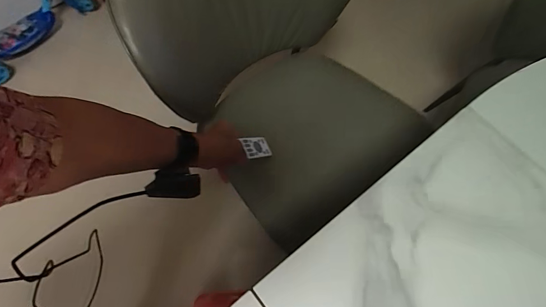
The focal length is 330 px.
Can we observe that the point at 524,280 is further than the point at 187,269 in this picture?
No

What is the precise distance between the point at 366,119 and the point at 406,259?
17.43 inches

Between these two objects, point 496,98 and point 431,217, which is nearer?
point 431,217

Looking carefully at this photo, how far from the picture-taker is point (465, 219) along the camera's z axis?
0.373 m

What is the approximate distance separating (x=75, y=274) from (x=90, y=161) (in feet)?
1.827

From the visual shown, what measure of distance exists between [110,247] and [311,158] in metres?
0.534

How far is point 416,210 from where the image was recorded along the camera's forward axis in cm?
37.1

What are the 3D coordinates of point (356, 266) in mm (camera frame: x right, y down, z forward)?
(87, 118, 347)

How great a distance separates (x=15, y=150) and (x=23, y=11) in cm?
148.3

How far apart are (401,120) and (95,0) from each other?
1468mm

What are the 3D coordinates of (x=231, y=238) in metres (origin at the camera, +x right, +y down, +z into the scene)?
(-0.108, 0.220, 0.864)

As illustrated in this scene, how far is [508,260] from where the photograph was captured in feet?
1.162

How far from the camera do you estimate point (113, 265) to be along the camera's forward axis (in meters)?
0.806

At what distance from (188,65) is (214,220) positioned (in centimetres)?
42.1

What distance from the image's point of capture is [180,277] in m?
0.841

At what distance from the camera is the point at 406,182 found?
1.251 feet

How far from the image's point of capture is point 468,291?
0.340m

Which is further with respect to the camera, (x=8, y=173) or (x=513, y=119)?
(x=513, y=119)

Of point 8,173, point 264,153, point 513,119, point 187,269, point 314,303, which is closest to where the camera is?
point 8,173

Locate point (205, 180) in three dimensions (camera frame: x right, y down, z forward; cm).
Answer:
(-17.0, 6.7, 83.9)

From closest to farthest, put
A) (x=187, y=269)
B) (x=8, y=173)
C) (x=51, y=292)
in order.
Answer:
(x=8, y=173)
(x=51, y=292)
(x=187, y=269)

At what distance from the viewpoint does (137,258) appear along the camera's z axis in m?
0.825

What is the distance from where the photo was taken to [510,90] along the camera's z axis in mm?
428
